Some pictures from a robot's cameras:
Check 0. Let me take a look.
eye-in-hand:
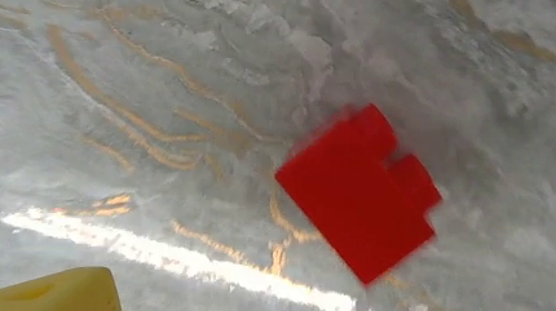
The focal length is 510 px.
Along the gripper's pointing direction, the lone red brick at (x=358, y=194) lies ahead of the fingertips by eighteen millimetres.
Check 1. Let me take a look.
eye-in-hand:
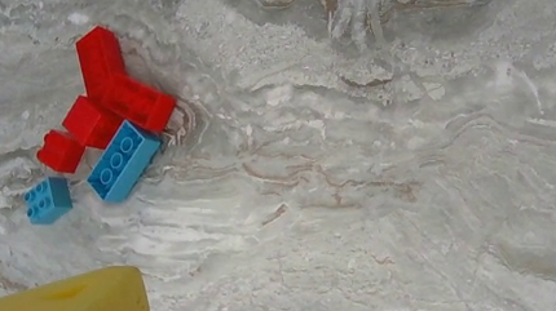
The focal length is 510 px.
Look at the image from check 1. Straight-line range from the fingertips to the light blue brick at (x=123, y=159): three hundred eighty-one millimetres.
